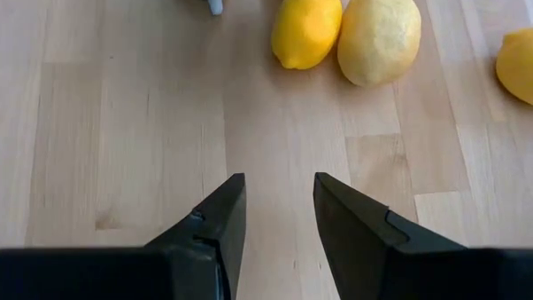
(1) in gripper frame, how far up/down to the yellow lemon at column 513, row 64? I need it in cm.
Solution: 3.2 centimetres up
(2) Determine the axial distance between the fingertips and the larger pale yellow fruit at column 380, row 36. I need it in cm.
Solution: 10.9 centimetres
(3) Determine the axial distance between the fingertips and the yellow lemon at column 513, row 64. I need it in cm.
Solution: 13.7 centimetres
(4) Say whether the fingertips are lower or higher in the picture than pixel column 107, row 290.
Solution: Higher
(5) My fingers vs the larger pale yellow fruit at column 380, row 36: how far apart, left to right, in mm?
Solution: 78 millimetres to the right
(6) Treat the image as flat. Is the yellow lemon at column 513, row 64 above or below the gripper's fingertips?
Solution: Above
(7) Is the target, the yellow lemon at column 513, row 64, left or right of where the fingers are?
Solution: Right
